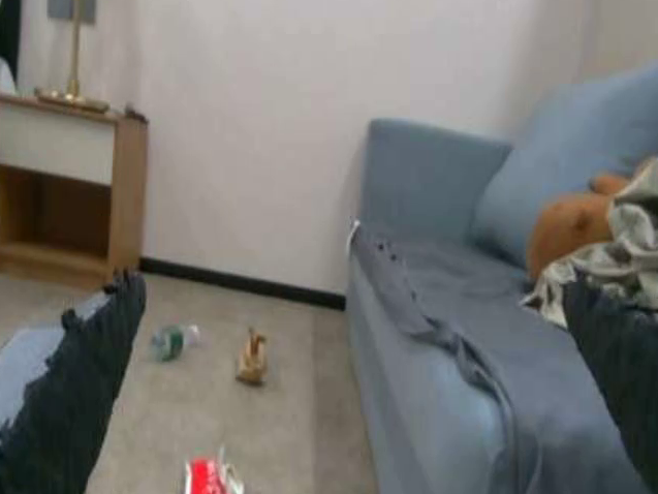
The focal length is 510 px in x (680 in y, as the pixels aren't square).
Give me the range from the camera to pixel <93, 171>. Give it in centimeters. Roughly 160.1 cm.
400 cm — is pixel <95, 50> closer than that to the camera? Yes.
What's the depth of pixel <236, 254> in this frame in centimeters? Roughly 199.2 cm.
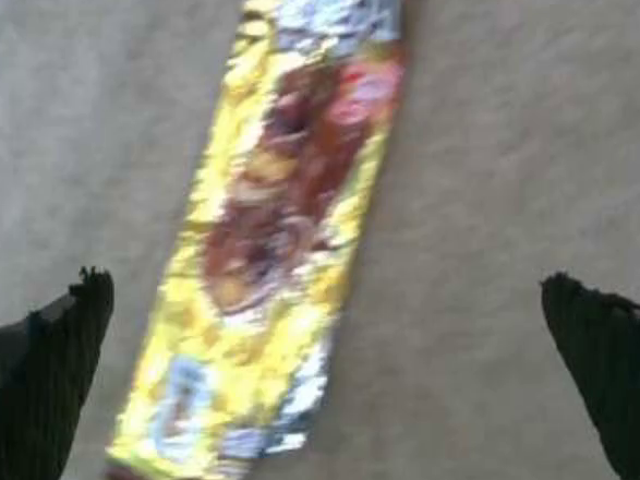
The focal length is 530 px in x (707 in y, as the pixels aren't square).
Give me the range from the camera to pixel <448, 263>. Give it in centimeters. Roughly 22.2 cm.
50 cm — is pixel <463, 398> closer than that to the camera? Yes.
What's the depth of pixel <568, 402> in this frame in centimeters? Roughly 20.4 cm.
